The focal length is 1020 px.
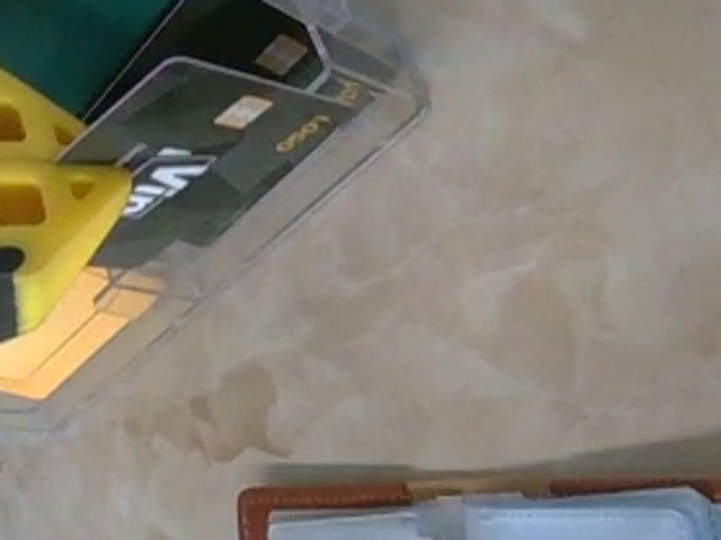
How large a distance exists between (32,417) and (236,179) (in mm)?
167

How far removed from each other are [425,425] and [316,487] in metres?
0.04

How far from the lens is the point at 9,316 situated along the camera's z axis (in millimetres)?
210

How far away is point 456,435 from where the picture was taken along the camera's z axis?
237 mm

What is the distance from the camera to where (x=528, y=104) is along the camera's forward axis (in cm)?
22.5

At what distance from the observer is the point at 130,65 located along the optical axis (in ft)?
0.79

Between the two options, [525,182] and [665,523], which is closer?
[665,523]

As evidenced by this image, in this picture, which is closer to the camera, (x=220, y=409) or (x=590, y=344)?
(x=590, y=344)

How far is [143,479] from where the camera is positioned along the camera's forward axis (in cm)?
32.5

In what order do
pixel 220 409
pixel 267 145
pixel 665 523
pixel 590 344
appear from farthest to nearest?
pixel 220 409
pixel 267 145
pixel 590 344
pixel 665 523

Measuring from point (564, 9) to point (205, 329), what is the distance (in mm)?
144

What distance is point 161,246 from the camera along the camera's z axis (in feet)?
0.91

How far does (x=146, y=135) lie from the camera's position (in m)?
0.22

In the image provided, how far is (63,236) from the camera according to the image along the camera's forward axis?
205 mm

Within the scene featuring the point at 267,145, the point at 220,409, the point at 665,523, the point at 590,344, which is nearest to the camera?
the point at 665,523

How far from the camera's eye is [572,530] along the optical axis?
20.0 centimetres

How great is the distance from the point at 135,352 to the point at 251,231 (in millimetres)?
72

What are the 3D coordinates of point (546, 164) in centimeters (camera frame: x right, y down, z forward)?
(4.1, -2.3, 22.1)

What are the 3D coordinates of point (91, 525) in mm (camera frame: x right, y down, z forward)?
(-90, 86, 345)

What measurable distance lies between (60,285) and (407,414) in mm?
88

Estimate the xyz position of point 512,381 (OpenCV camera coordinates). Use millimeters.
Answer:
(34, 25, 226)

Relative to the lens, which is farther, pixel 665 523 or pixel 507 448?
pixel 507 448

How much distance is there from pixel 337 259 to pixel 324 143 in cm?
3.1
